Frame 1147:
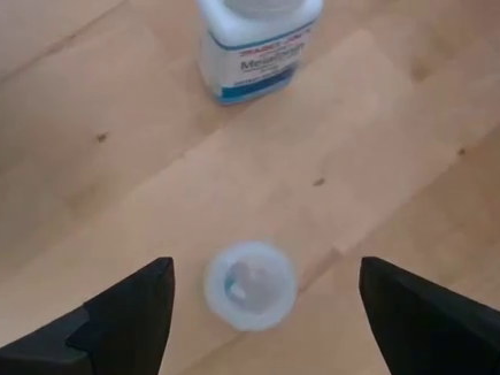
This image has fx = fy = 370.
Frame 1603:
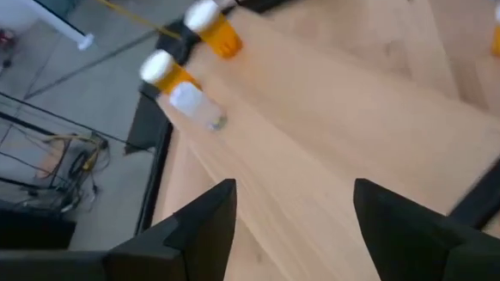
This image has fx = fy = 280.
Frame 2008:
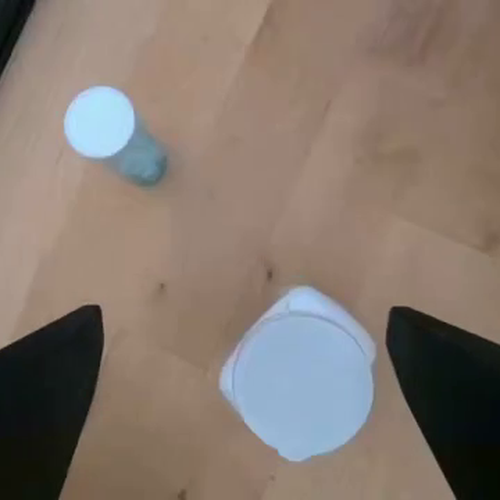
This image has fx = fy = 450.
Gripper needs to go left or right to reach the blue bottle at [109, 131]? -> Left.
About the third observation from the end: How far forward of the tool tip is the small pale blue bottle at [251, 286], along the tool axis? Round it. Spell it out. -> Seven centimetres.
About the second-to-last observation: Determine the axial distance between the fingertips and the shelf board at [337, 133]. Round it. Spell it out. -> Fifteen centimetres.
